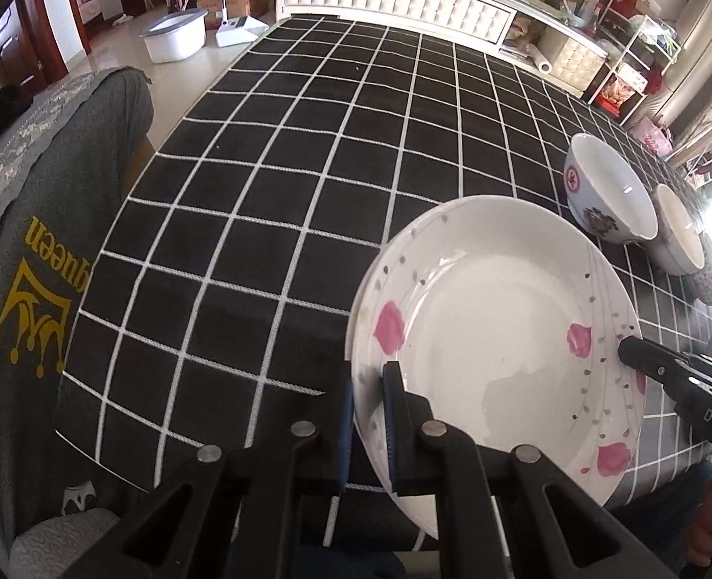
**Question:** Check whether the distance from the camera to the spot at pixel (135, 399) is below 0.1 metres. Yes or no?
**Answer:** No

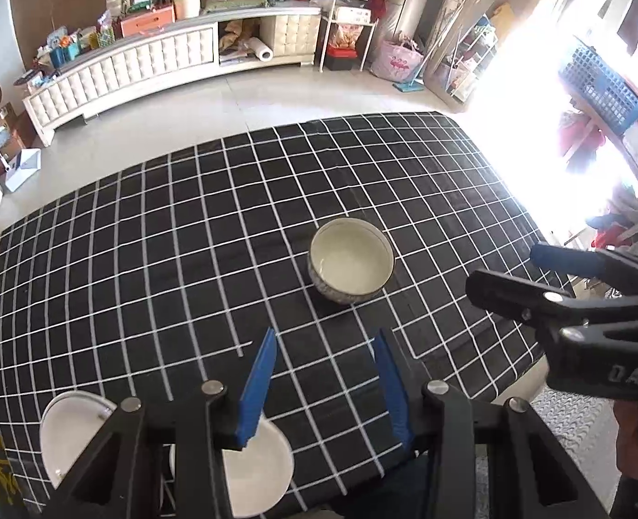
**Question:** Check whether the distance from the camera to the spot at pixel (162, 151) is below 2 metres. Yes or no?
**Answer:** Yes

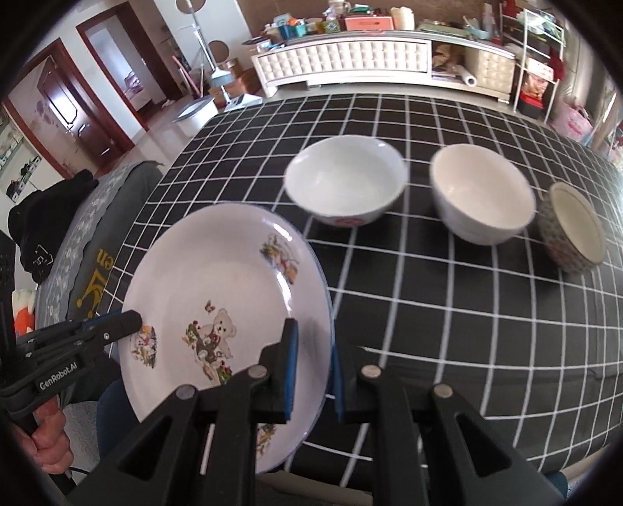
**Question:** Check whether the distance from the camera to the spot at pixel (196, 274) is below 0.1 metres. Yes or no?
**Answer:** No

